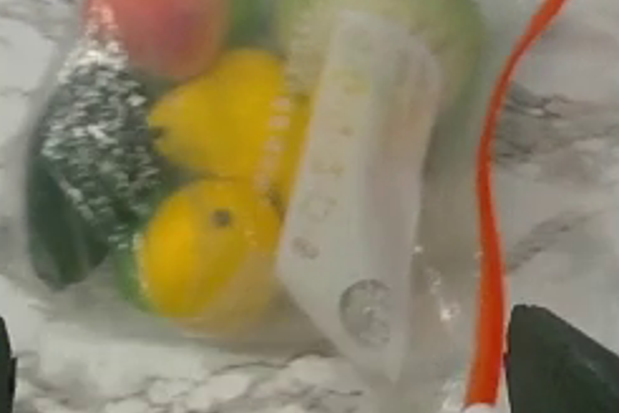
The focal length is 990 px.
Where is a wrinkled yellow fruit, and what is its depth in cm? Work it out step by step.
Pixel: (207, 245)
Endpoints: (201, 327), (213, 179)
Span in pixels = √((213 - 201)² + (327 - 179)²) = 148 px
Actual span ≈ 6.3 cm
Distance from the camera = focal length · actual span / span in pixels = 990 · 6.3 / 148 = 42.1 cm
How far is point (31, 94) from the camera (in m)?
0.572
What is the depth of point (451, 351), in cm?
44.8
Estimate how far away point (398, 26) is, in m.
0.399
